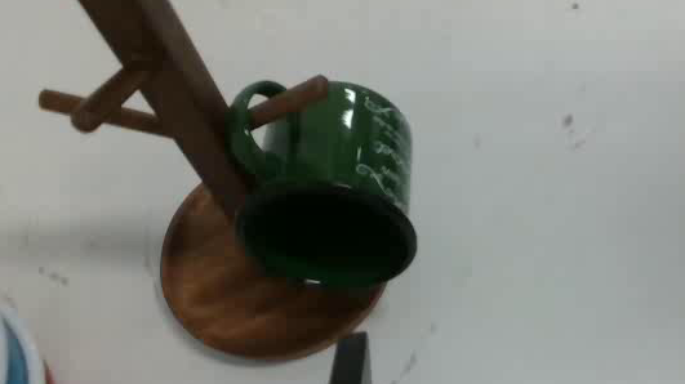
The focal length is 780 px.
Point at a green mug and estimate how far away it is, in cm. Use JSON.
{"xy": [323, 218], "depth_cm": 45.1}
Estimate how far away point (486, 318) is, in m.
0.463
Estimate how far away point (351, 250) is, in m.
0.435
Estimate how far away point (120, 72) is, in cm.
30.0
